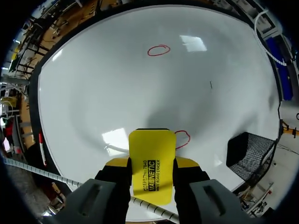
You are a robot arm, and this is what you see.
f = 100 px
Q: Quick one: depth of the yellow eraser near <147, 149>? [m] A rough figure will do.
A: 0.09 m
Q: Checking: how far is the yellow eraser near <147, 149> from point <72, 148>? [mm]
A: 196 mm
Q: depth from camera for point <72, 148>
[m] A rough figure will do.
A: 0.17 m
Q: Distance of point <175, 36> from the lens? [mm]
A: 149 mm
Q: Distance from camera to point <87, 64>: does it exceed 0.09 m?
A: yes
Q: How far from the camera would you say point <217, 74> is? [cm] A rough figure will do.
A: 15 cm
